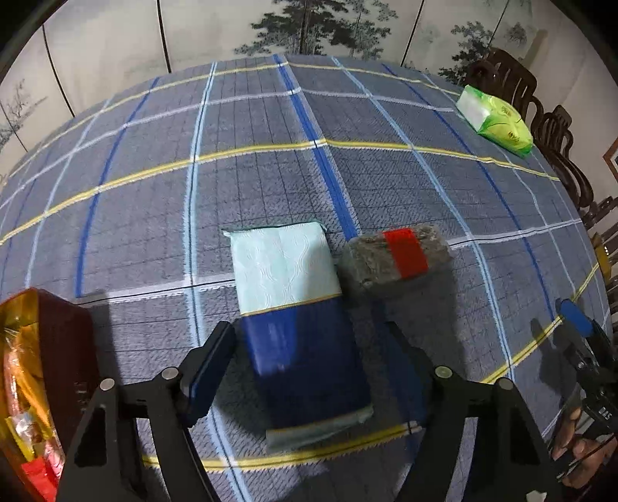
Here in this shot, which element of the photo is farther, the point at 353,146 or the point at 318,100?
the point at 318,100

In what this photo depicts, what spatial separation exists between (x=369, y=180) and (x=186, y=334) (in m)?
0.167

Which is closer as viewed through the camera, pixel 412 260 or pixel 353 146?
pixel 412 260

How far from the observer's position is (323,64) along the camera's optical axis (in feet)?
0.939

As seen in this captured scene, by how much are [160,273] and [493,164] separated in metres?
0.377

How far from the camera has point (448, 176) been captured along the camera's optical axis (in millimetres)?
193

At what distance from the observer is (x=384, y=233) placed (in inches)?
4.52

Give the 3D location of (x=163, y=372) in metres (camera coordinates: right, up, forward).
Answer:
(-0.053, -0.040, 0.069)

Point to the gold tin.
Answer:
(23,386)

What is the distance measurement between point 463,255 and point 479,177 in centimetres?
12.4

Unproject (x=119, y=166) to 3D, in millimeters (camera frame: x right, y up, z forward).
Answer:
(-184, 94, 165)

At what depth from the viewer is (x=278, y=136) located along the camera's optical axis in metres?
0.189

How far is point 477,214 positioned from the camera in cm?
17.8

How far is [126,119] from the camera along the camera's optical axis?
0.657ft

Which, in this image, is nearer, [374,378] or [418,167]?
[374,378]

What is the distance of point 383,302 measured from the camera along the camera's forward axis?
13.6 cm

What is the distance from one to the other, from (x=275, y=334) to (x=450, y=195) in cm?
18.7

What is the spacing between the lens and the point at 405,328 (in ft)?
0.430
